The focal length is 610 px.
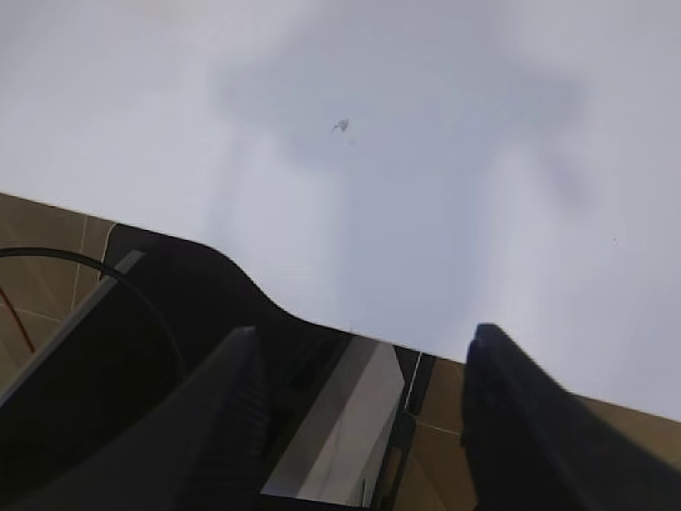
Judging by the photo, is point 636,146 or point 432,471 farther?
point 432,471

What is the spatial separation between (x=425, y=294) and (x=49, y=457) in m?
0.36

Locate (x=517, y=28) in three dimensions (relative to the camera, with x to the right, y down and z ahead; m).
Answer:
(0.079, -0.101, 0.264)

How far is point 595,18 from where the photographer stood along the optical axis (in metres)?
0.26

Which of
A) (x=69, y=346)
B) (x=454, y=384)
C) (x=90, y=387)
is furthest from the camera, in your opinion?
(x=454, y=384)

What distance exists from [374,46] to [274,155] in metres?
0.07

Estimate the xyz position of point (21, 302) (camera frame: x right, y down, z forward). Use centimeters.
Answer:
(-60.3, 8.8, 120.7)

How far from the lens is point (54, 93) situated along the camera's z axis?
0.31 meters

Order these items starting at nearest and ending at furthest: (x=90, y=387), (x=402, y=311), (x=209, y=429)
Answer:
(x=209, y=429)
(x=402, y=311)
(x=90, y=387)

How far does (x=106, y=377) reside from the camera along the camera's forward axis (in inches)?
25.08

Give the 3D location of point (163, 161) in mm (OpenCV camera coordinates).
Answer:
(-88, -47, 308)

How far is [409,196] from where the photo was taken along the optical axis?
0.940 feet

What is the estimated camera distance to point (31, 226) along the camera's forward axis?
3.875 ft

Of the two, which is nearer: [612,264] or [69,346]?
[612,264]

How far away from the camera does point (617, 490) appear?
0.07 m

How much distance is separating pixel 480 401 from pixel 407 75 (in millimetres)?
202

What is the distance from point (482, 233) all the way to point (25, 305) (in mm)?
1141

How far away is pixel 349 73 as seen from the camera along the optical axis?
0.28 meters

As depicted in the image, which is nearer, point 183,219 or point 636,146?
point 636,146

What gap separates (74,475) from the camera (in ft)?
0.24

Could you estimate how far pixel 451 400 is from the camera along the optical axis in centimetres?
112.5

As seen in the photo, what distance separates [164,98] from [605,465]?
277 mm

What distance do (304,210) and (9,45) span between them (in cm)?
17.3
